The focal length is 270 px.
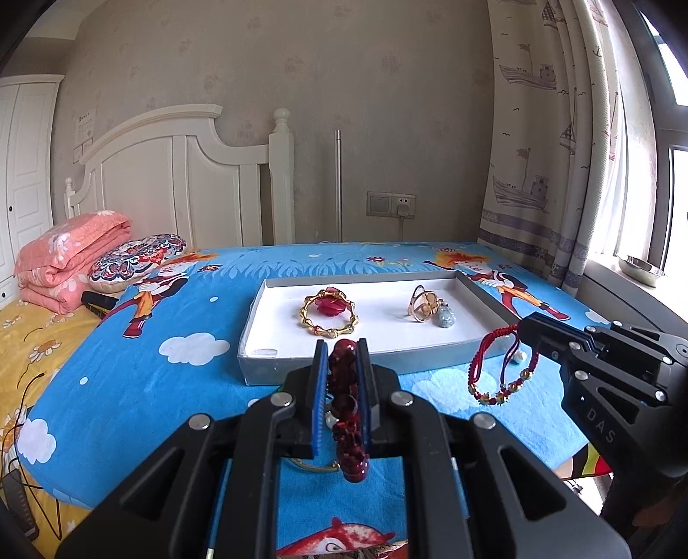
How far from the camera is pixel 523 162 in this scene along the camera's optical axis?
0.551 meters

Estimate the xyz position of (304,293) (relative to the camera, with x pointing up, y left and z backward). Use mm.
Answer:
(-18, 53, -361)

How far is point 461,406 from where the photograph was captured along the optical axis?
19.0cm

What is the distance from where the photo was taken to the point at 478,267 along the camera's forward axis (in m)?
0.501

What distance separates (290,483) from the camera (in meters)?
0.132

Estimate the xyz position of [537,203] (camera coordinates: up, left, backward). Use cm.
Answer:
(20.4, -51.7, -56.0)

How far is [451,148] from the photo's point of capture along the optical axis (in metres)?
0.828

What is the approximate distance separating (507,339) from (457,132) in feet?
2.801

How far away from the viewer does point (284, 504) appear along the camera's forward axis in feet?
0.383

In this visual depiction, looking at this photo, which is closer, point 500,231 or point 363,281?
point 363,281

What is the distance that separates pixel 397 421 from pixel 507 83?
895 mm

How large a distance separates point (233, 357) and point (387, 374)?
8.17 inches

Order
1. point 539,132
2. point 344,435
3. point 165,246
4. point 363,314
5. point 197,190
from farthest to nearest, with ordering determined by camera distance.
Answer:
point 197,190 > point 165,246 > point 539,132 > point 363,314 > point 344,435

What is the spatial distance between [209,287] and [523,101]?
2.907 ft

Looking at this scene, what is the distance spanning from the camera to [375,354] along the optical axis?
21.4cm

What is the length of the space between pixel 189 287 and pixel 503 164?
80.8 cm

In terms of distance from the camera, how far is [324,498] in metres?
0.123

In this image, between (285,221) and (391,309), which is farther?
(285,221)

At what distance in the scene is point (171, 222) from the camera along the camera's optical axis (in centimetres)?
94.5

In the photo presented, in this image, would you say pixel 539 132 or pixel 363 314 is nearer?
pixel 363 314

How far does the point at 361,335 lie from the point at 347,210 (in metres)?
0.722

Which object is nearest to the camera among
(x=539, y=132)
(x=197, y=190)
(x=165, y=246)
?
(x=539, y=132)

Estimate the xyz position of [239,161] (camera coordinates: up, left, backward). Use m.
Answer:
(0.426, 0.375, -0.845)
